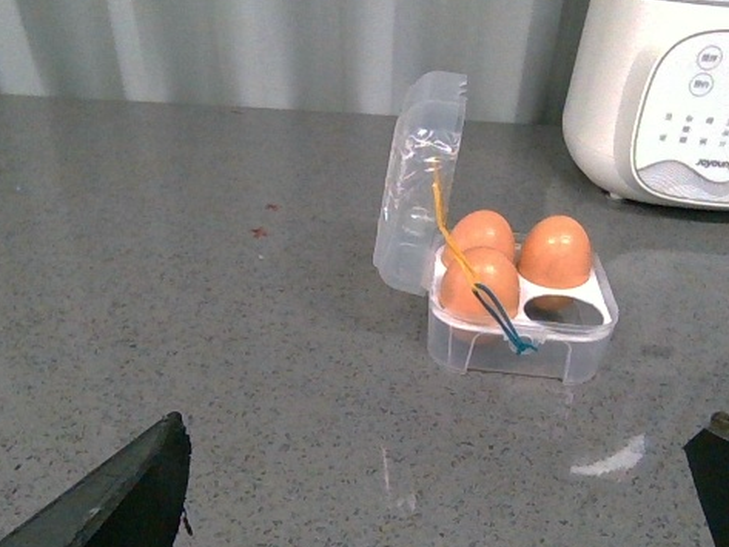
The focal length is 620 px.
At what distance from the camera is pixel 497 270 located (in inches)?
12.15

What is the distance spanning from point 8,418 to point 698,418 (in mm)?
337

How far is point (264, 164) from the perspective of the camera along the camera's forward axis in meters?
0.595

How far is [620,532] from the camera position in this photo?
240 mm

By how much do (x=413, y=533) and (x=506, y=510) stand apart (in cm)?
4.1

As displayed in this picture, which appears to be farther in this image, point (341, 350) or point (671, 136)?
point (671, 136)

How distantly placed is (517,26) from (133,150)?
1.441 feet

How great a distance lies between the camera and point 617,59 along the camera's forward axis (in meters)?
0.490

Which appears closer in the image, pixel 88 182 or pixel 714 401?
pixel 714 401

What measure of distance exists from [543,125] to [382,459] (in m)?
0.583

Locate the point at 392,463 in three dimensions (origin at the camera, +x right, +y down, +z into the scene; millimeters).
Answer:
(12, 85, 270)

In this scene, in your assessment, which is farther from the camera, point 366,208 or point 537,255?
point 366,208

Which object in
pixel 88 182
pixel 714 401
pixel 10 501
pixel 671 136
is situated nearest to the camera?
pixel 10 501

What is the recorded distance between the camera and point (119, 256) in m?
0.427

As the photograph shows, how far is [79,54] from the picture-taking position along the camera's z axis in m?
0.751

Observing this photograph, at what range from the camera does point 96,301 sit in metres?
0.378

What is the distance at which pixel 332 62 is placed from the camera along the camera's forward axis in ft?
2.419

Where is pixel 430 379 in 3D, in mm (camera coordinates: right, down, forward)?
(35, 56, 321)

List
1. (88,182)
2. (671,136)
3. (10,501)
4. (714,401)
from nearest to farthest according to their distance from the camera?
(10,501) < (714,401) < (671,136) < (88,182)

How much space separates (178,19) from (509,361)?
0.602 m

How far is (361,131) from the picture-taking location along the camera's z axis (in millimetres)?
698

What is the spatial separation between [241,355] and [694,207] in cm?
39.2

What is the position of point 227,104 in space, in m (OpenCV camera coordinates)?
(-0.167, -0.207, 0.770)
